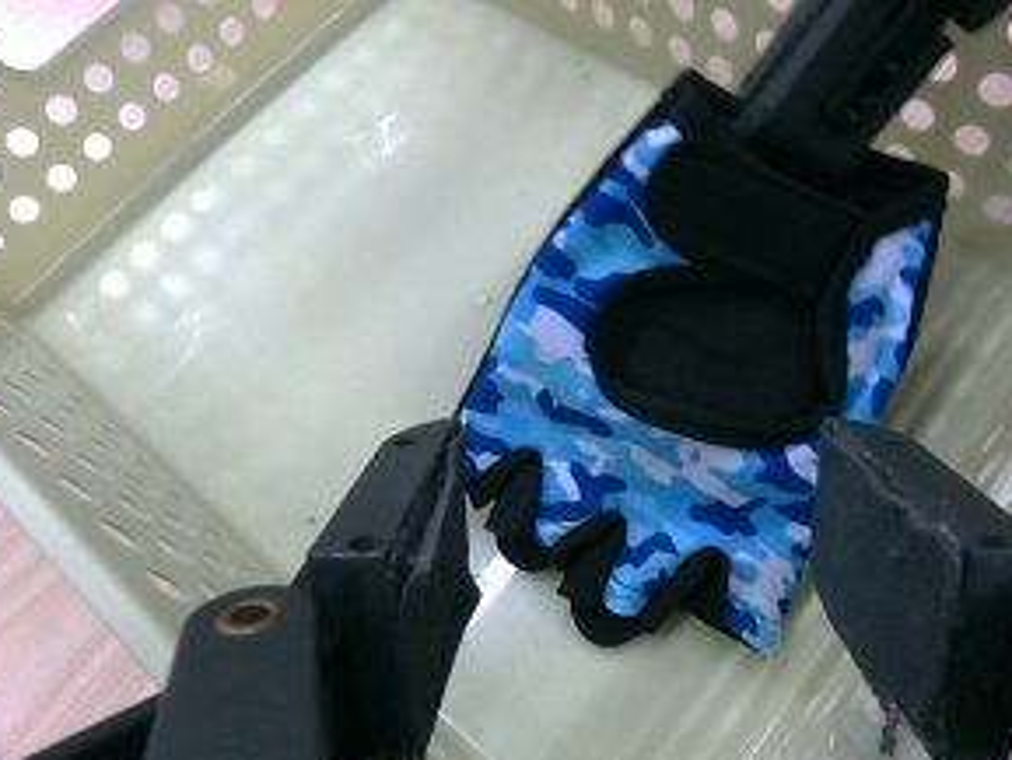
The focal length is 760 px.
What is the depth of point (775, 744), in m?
0.175
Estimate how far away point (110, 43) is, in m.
0.229
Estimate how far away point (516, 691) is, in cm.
18.6
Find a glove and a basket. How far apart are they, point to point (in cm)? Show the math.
Glove: at (709, 323), depth ≈ 16.2 cm
Basket: at (197, 218), depth ≈ 25.4 cm
Offset in the image plane ≈ 16.3 cm
Depth offset = 25.4 - 16.2 = 9.2 cm
Distance = sqrt(offset in the image plane^2 + depth offset^2) = sqrt(16.3^2 + 9.2^2) = 18.7 cm
